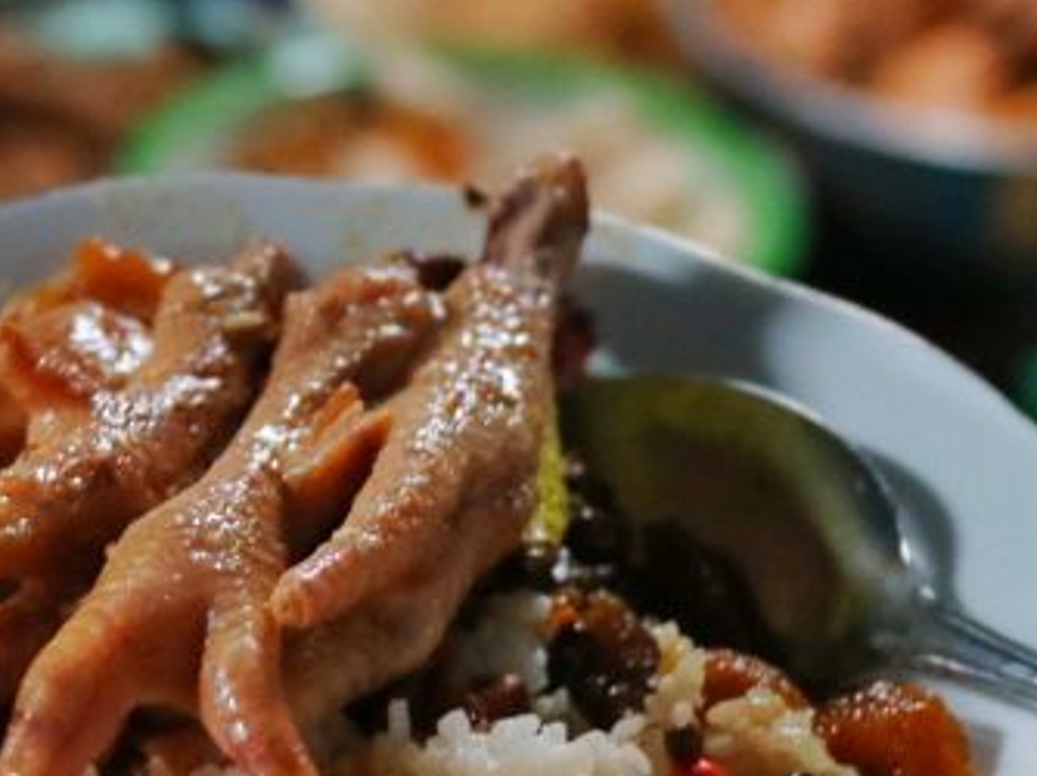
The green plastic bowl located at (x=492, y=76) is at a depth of 826 mm.
